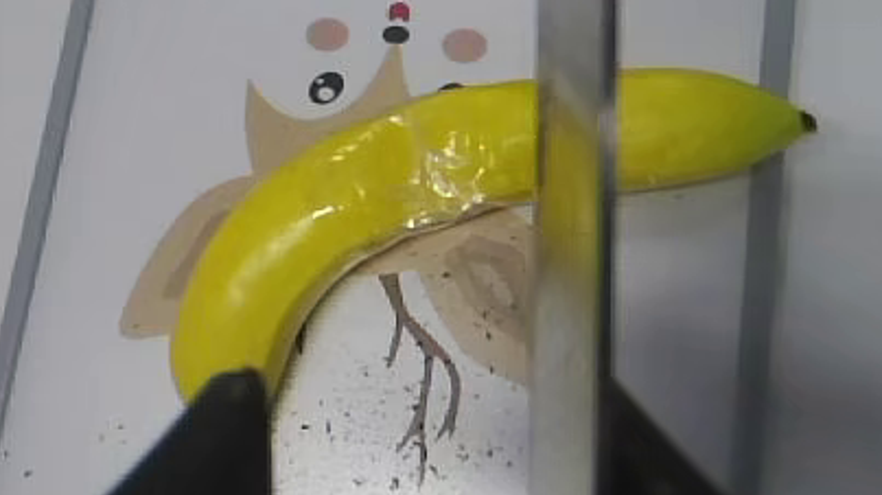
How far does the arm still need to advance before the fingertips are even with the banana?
Around 16.1 centimetres
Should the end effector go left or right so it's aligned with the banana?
Right
